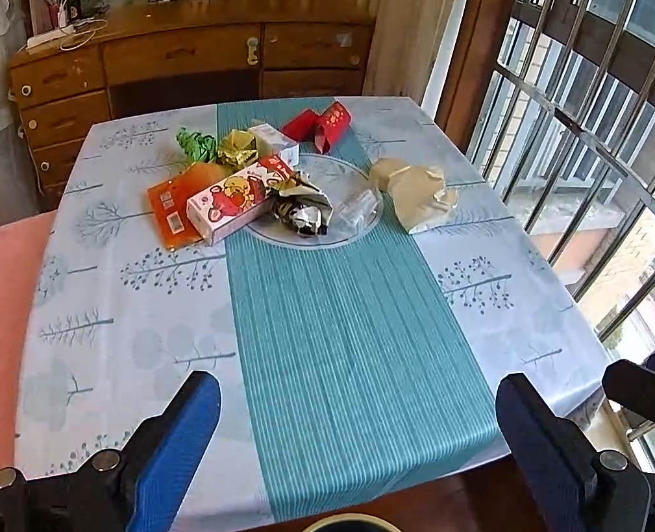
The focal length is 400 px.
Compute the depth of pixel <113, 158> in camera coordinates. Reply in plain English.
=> From where the picture was taken, pixel <113, 158> is about 57.8 cm away.
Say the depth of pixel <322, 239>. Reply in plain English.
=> In camera coordinates, pixel <322, 239> has a depth of 48.5 cm.
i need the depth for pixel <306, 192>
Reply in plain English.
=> Pixel <306, 192> appears at a camera distance of 43.8 cm.
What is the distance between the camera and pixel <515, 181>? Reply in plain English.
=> Looking through the camera, pixel <515, 181> is about 97.9 cm away.
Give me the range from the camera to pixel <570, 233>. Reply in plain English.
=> The z-distance from the camera to pixel <570, 233> is 79.9 cm.
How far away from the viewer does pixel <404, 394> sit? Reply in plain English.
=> Measured from the camera, pixel <404, 394> is 35.9 cm away.
